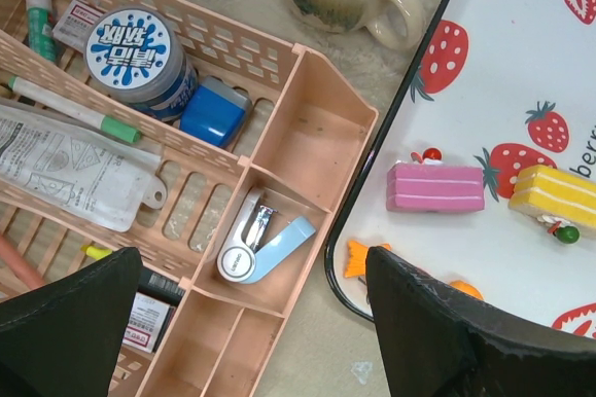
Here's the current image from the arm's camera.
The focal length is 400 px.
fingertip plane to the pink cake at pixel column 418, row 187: 12 centimetres
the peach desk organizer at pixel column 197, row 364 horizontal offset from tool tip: left: 5 centimetres
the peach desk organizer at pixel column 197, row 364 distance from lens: 30 centimetres
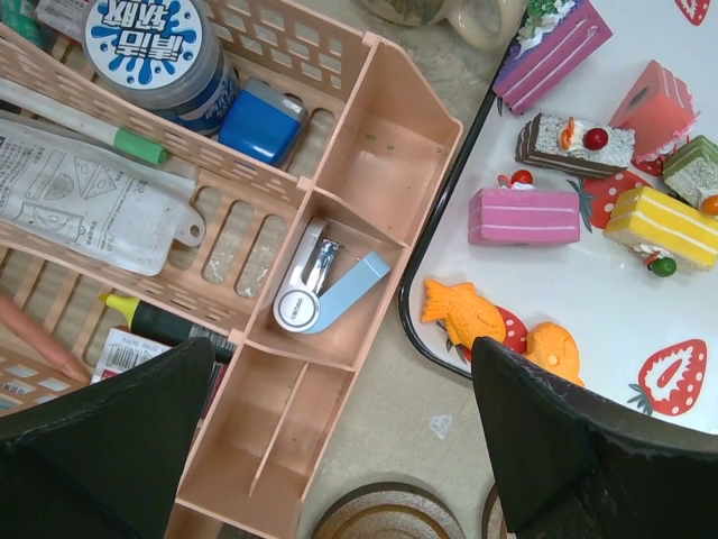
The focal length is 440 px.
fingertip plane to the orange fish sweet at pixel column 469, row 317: 9 centimetres
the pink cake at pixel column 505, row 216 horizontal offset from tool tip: right: 10 centimetres
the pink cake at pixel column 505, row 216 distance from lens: 28 centimetres
